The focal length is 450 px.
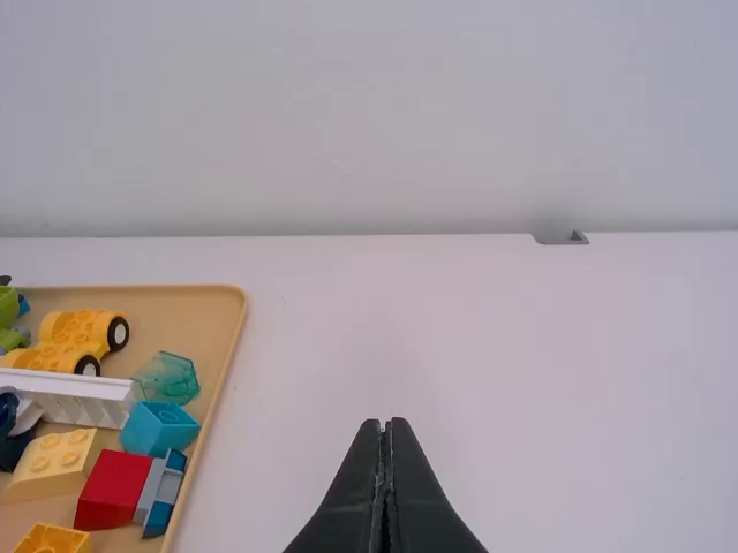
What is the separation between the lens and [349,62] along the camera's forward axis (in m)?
0.490

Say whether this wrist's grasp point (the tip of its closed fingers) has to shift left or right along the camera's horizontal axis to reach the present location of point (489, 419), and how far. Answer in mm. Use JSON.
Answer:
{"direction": "right", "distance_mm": 80}

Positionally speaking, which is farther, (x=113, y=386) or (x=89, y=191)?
(x=89, y=191)

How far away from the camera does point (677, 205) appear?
59.1cm

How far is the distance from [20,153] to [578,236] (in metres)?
0.688

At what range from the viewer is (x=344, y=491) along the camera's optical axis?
64 mm

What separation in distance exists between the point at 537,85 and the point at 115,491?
53.9 centimetres

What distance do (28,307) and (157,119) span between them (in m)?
0.242

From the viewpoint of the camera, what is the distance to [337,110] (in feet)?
1.691

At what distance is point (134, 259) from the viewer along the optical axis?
0.507 m

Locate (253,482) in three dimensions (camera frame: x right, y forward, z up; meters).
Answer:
(-0.080, 0.285, -0.128)

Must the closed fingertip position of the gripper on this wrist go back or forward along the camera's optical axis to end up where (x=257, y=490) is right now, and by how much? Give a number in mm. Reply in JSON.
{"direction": "forward", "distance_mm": 186}

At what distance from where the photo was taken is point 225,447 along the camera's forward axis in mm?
306

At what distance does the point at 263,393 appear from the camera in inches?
13.65

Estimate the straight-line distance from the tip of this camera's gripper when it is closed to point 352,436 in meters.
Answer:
0.234

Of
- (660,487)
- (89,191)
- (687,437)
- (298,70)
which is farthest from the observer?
(89,191)

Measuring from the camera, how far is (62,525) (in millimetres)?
258

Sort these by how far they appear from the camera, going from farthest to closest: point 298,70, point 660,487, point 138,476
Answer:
point 298,70
point 660,487
point 138,476

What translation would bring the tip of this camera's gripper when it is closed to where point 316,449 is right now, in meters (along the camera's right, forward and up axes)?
(-0.043, 0.211, -0.081)

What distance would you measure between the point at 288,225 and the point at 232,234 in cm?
7.6

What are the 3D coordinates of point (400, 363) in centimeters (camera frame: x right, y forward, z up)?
(1.8, 37.6, -6.9)

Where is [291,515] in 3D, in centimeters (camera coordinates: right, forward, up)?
(-5.3, 26.7, -14.0)

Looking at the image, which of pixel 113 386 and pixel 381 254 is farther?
pixel 381 254

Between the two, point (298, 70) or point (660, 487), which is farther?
point (298, 70)

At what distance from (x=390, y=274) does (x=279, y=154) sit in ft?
0.664

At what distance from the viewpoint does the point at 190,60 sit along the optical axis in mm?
481

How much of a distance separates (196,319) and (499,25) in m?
0.433
